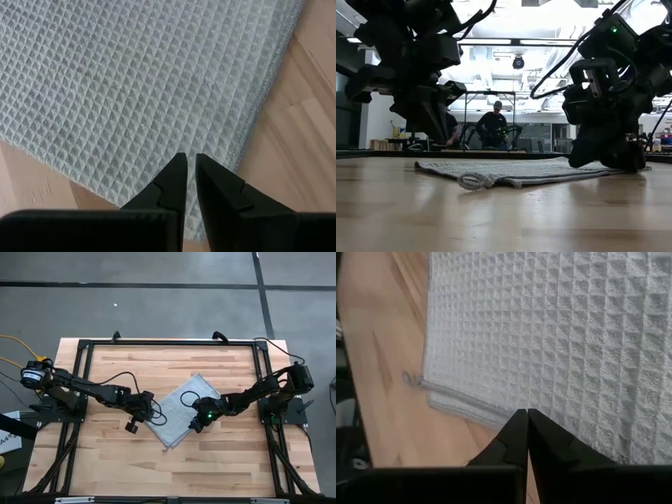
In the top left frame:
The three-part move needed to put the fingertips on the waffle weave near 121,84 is 1.9 in to the left, 1.1 in up and 3.0 in forward.
